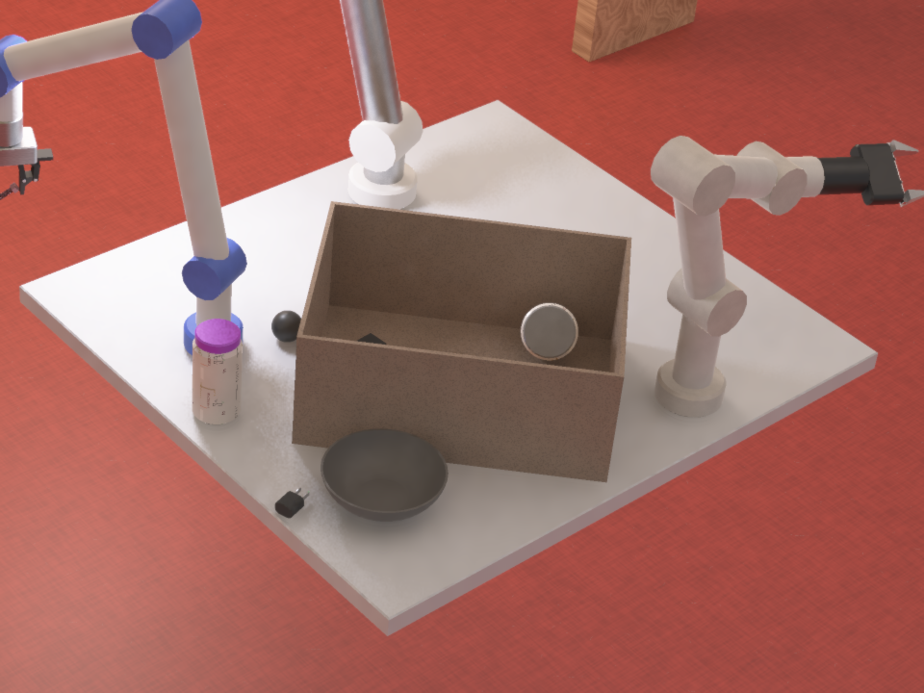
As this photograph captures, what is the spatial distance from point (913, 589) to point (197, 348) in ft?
5.147

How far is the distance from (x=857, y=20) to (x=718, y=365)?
8.498ft

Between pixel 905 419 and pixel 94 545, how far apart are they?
5.015 feet

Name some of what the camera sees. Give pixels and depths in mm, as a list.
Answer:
- jar (549,331): 2820 mm

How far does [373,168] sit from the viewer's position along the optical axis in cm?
317.5

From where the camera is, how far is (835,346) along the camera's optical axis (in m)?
3.044

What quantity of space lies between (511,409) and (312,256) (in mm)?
517

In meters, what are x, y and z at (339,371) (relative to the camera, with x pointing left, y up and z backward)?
(0.150, -0.030, -2.707)

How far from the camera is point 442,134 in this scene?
133.51 inches

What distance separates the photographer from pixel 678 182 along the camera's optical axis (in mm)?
2636

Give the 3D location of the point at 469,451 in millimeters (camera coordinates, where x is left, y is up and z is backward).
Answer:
(-9, -132, -2766)

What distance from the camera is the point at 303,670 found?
350.9 cm

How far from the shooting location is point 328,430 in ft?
9.076

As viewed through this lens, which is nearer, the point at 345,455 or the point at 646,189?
the point at 345,455

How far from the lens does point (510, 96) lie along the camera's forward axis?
4.951 meters

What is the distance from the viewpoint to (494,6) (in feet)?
17.302

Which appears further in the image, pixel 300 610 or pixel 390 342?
pixel 300 610

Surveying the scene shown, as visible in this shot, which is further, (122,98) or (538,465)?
(122,98)
